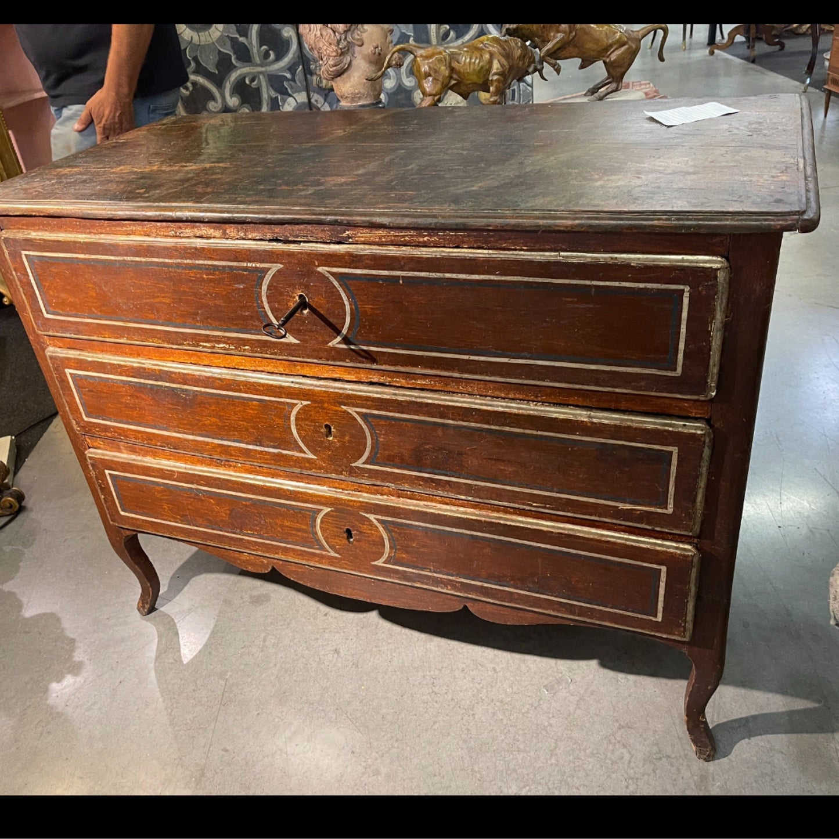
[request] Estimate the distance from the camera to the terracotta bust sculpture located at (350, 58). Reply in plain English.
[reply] Close to 3.41m.
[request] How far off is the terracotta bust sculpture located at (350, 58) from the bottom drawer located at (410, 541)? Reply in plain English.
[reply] They're about 1.85m apart.
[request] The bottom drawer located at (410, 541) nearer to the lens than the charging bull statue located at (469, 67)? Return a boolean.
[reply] True
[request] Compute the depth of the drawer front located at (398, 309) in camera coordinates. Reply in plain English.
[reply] 1.81m or so.
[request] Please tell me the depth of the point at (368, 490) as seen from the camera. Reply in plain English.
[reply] Around 2.03m.
